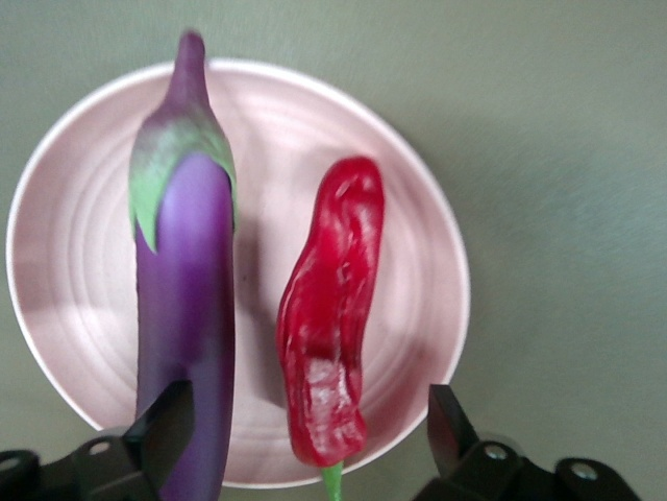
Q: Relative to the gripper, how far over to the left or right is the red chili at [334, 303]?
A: right by 9 mm
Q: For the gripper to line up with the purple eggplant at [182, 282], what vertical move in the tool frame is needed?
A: up by 55 mm
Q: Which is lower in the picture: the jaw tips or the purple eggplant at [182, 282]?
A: the jaw tips
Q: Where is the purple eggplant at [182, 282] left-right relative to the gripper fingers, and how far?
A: left by 42 mm
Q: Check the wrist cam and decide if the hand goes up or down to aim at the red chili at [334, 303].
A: up
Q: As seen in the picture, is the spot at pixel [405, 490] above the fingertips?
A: no
